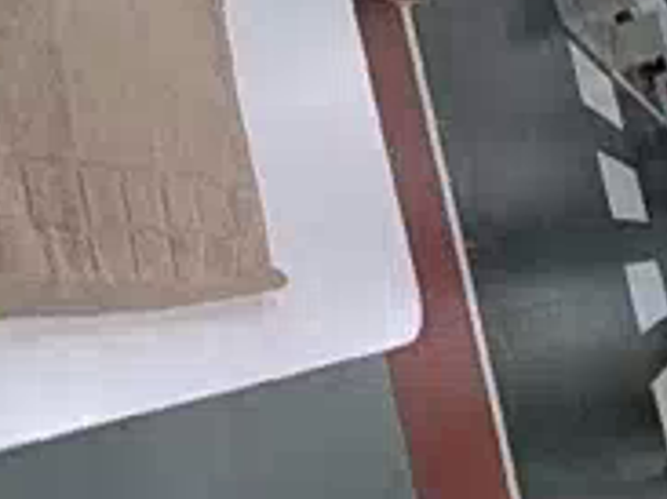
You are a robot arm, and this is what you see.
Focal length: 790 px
Query: By what amount is the spot at (617,486) deeper than the spot at (380,453)? Tell me briefly.
Result: Depth difference is 238 centimeters.
Query: How far does the spot at (625,358) lie from the point of view of this shot? Tell me briefly.
Result: I'd say 566 centimeters.
Query: How far off is the spot at (369,453) from whoever took this picture? Tell me briefly.
Result: Its depth is about 225 centimeters.
Query: How distant is the spot at (293,81) from the spot at (27,380)? Tell me briefly.
Result: Around 33 centimeters, point to point.
